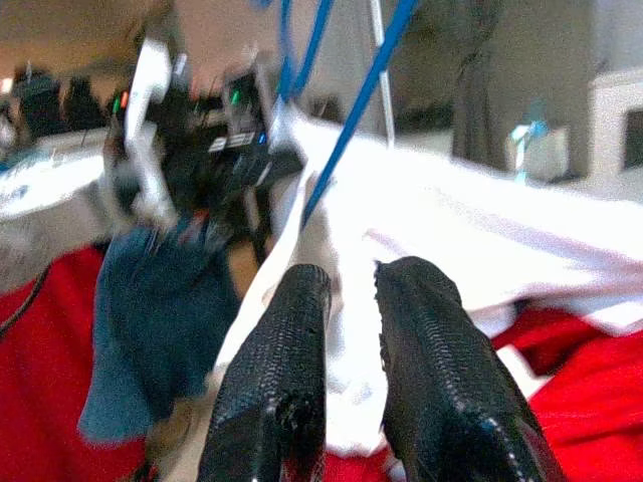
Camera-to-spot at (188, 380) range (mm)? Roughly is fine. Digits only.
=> 884
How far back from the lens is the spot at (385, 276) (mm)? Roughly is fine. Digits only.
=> 94
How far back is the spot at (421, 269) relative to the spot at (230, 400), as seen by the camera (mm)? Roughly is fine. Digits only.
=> 29
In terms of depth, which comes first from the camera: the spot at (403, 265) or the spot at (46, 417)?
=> spot at (403, 265)
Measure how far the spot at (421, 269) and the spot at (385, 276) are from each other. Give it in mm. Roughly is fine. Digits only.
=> 9
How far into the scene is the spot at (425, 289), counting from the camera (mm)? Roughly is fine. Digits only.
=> 81
